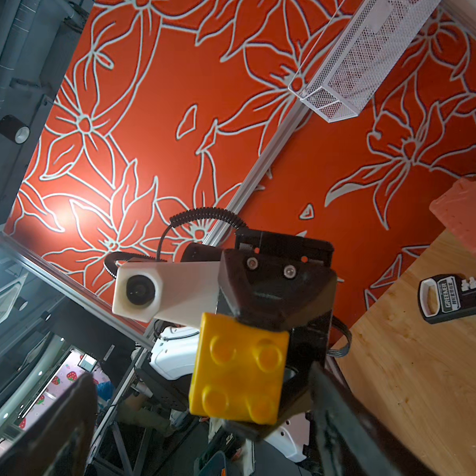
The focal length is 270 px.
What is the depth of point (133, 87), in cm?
63.1
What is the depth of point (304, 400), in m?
0.134
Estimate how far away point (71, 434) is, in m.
0.076
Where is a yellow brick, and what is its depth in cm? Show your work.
Location: (237, 384)
Edge pixels: (195, 362), (283, 377)
Size in pixels = √((283 − 195)² + (377 − 362)²) = 89 px
Real size ≈ 3.1 cm
Depth = focal length × real size ÷ size in pixels = 270 × 3.1 ÷ 89 = 9.4 cm
